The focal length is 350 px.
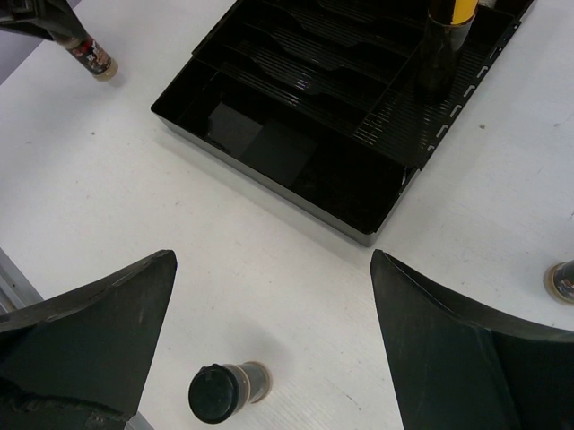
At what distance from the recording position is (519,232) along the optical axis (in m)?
0.351

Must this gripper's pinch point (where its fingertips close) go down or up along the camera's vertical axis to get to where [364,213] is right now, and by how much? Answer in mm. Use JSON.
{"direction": "up", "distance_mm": 24}

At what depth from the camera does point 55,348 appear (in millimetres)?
73

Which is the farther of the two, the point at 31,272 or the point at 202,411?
the point at 31,272

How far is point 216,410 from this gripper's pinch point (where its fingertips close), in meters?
0.175

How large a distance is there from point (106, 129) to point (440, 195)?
473mm

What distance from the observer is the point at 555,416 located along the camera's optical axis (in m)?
0.054

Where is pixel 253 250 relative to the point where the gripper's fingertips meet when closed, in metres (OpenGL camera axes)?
(-0.033, -0.018, -0.259)

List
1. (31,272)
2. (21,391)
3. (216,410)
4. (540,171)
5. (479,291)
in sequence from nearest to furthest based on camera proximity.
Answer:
(21,391), (216,410), (479,291), (540,171), (31,272)

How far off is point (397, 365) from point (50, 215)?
1.749 feet

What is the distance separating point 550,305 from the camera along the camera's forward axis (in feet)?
1.066

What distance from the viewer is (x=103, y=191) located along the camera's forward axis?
1.594ft

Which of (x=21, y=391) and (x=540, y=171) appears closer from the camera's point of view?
(x=21, y=391)

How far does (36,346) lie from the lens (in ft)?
0.222

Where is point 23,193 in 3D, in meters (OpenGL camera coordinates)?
(-0.394, 0.040, -0.519)

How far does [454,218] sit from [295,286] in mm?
184

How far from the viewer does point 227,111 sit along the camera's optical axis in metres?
0.477

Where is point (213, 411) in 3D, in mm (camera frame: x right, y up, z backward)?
(-56, -144, -261)

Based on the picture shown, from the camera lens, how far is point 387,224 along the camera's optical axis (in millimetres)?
383

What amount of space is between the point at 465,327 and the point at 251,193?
0.372 metres

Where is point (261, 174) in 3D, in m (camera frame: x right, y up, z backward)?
(-0.028, 0.051, -0.385)

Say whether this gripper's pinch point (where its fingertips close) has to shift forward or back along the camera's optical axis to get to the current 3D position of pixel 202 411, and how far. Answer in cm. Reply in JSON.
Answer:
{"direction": "forward", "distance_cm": 11.4}

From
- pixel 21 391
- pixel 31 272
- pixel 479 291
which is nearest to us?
pixel 21 391

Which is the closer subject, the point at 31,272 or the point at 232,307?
the point at 232,307

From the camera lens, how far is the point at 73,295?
0.310 ft

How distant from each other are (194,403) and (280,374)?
4.44 inches

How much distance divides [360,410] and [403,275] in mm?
274
